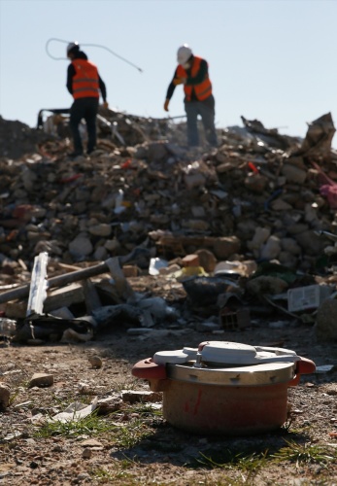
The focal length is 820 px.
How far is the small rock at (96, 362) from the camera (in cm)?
514.1
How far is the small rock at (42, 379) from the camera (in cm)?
434.8
